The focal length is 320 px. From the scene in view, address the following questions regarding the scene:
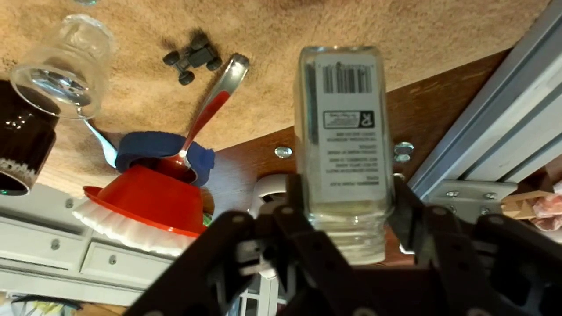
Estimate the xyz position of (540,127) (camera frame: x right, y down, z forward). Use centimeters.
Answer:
(21.6, -2.6, 27.1)

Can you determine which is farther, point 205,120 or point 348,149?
point 205,120

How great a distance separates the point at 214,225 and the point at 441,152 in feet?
0.954

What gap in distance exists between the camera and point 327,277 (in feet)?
0.268

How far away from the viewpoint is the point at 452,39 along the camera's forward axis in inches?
9.05

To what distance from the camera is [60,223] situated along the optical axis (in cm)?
174.1

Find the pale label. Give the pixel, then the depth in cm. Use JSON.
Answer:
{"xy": [351, 127], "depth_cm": 14.5}

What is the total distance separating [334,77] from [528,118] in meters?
0.213

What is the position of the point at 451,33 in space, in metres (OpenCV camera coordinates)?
(0.117, -0.088, 0.226)

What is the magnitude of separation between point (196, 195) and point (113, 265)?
1.701 meters

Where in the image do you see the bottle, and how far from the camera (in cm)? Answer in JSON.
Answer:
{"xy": [345, 147], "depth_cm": 14.4}

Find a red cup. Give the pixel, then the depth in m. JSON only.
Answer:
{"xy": [153, 197], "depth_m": 0.331}

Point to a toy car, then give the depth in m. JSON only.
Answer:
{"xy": [199, 56], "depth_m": 0.243}

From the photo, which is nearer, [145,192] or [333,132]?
[333,132]

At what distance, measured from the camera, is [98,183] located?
0.480m

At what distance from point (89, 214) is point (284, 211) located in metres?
0.277

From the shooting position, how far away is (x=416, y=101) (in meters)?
0.287

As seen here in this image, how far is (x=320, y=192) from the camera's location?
141 mm

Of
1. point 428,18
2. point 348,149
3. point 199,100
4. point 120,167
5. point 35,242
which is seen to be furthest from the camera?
point 35,242

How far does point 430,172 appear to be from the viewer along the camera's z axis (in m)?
0.358

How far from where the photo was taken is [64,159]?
424 mm
